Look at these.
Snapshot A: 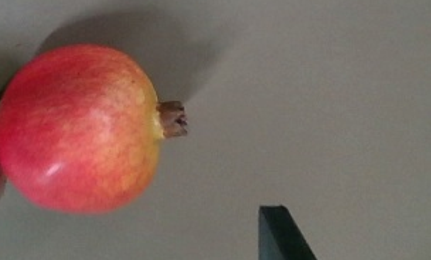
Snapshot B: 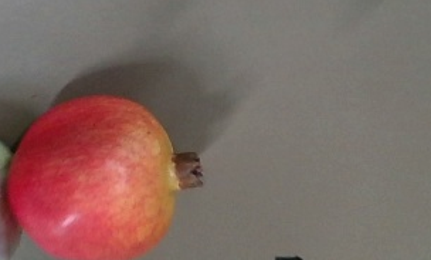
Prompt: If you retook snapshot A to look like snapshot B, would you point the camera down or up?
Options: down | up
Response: up

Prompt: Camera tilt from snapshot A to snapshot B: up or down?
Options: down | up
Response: up

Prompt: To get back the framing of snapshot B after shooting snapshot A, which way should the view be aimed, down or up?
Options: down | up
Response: up

